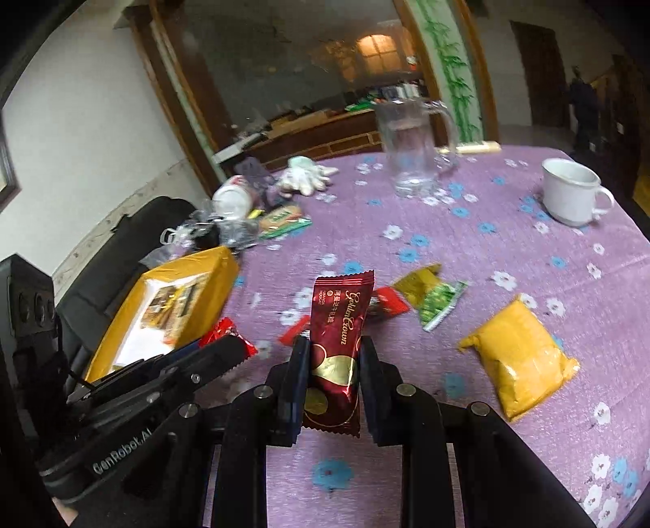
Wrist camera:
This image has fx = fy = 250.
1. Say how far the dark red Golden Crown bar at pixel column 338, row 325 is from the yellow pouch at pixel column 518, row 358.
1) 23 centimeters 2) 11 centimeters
2)
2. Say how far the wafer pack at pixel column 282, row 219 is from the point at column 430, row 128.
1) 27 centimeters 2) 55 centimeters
1)
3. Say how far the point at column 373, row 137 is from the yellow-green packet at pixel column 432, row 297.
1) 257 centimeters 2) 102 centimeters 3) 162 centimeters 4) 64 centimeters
2)
